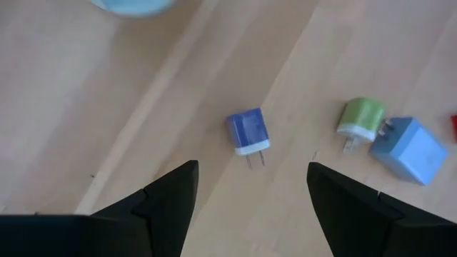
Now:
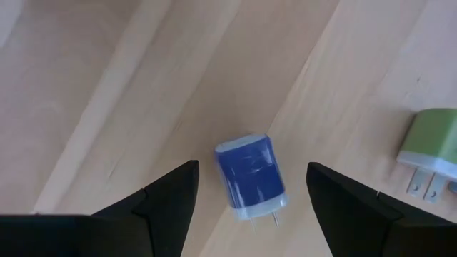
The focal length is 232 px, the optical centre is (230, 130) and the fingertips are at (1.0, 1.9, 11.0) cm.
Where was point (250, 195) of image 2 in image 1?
[246, 139]
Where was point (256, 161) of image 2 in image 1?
[251, 120]
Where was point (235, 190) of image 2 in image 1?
[238, 137]
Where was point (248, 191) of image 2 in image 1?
[246, 137]
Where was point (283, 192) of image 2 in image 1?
[268, 139]
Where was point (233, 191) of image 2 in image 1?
[236, 138]
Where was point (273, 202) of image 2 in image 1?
[261, 144]
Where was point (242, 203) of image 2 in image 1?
[240, 144]
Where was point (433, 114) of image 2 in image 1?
[354, 101]
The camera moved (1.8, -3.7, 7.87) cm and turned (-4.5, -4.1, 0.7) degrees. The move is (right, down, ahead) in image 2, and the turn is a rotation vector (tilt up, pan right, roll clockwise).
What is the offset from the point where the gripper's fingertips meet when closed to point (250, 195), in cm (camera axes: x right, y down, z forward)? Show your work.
Match in image 1: (246, 139)
Lens distortion: small
Corrected for the turn = (246, 139) rotated by (4.5, 4.1, -0.7) degrees = (263, 120)
Parallax in y = 120 − 195 = -75 px
Pixels from centre = 120 − 130 = -10 px
Depth = (focal length × move down − pixels from centre × move ahead) ÷ parallax = (232 × (-3.7) − (-10) × 7.87) ÷ (-75) = (-858.4 − (-78.7)) ÷ (-75) = -779.7 ÷ (-75) = 10.4 cm
Right of the camera = (x − centre x) × depth ÷ focal length = (250 − 230) × 10.4 ÷ 232 = 0.9 cm
Down from the camera = (y − centre y) × depth ÷ focal length = (195 − 130) × 10.4 ÷ 232 = 2.9 cm
From the fingertips = (right, down, depth) − fingertips = (0.9, 2.9, 10.4) − (1.0, 1.9, 11.0) = (-0.1, 1.0, -0.6) cm
Would the fingertips close on that exact spot? yes
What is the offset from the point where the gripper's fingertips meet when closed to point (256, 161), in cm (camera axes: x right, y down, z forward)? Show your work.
Match in image 1: (251, 120)
Lens distortion: small
Corrected for the turn = (251, 120) rotated by (4.5, 4.1, -0.7) degrees = (268, 101)
Parallax in y = 101 − 161 = -60 px
Pixels from centre = 101 − 130 = -29 px
Depth = (focal length × move down − pixels from centre × move ahead) ÷ parallax = (232 × (-3.7) − (-29) × 7.87) ÷ (-60) = (-858.4 − (-228.23)) ÷ (-60) = -630.17 ÷ (-60) = 10.5 cm
Right of the camera = (x − centre x) × depth ÷ focal length = (256 − 230) × 10.5 ÷ 232 = 1.2 cm
Down from the camera = (y − centre y) × depth ÷ focal length = (161 − 130) × 10.5 ÷ 232 = 1.4 cm
From the fingertips = (right, down, depth) − fingertips = (1.2, 1.4, 10.5) − (1.0, 1.9, 11.0) = (0.2, -0.5, -0.5) cm
Would the fingertips close on that exact spot? yes
